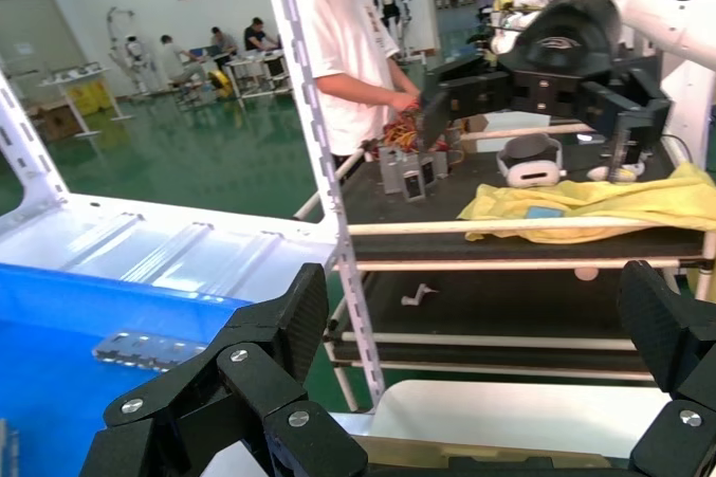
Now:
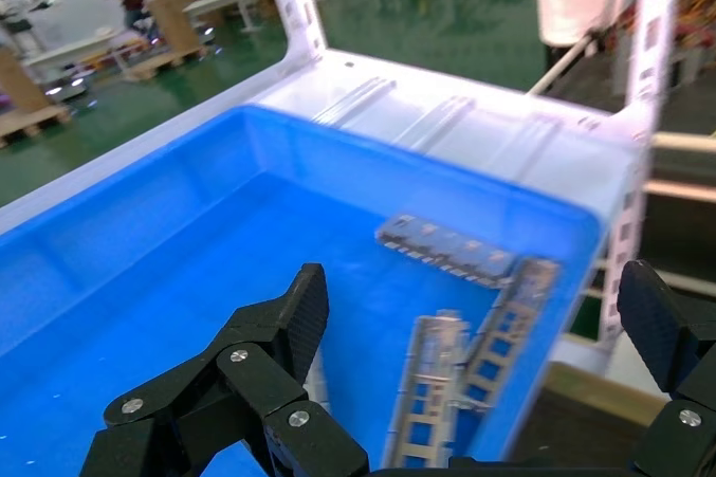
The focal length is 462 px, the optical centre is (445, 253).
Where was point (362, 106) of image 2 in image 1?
[106, 239]
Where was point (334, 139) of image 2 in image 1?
[51, 278]
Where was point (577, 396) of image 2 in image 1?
hidden
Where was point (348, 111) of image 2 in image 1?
[92, 245]
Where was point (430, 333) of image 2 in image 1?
hidden
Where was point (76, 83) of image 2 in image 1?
out of view
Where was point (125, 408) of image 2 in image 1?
on the gripper
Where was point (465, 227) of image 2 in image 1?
[175, 332]
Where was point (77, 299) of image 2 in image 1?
out of view
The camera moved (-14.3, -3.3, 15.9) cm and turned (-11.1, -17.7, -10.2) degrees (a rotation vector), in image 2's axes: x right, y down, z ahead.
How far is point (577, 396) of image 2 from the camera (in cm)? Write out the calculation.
Match in image 1: hidden, so can't triangulate
Depth: about 56.7 cm
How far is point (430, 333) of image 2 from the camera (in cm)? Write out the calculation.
Match in image 1: hidden, so can't triangulate
Depth: about 31.5 cm
